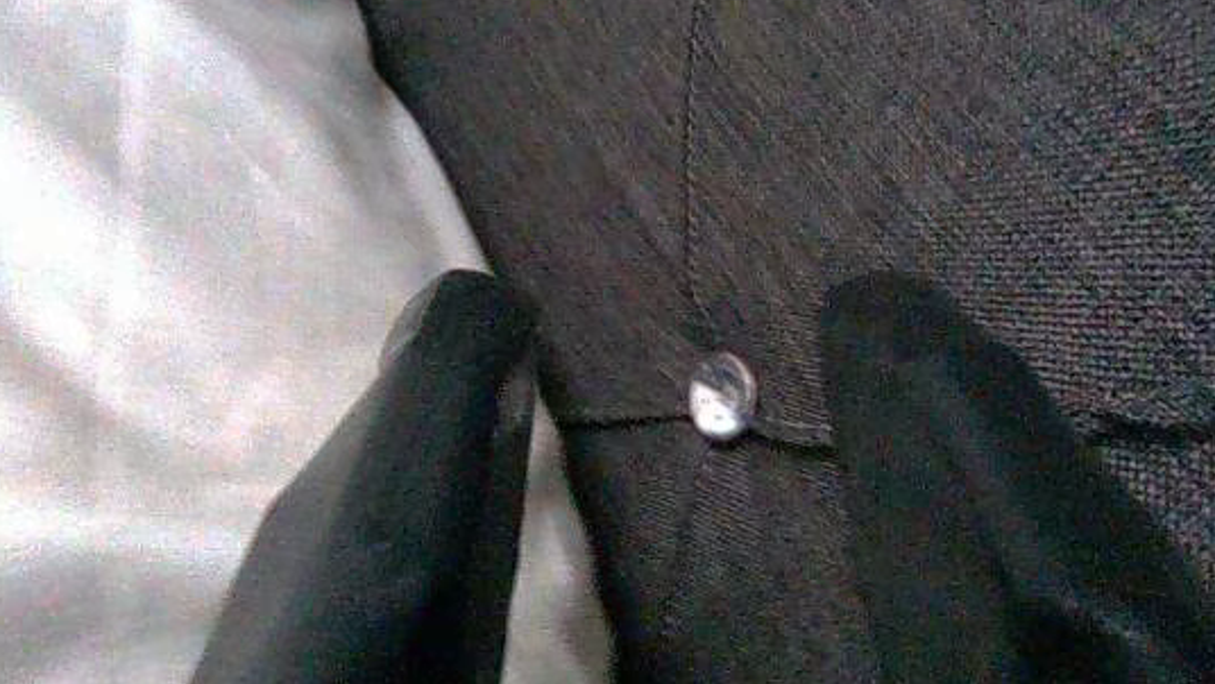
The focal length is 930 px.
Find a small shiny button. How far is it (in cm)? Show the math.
Position in the image: (719, 392)
Endpoints: (721, 352), (721, 442)
Span in the image = 442 - 352 = 90 px
True span ≈ 1.8 cm
Distance from the camera = focal length * true span / span in the image = 930 * 1.8 / 90 = 18.6 cm
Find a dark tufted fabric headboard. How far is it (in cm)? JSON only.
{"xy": [969, 5], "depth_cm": 13.5}
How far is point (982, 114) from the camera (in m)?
0.132
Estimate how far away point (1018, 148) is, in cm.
12.7
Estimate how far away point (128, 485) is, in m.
0.124
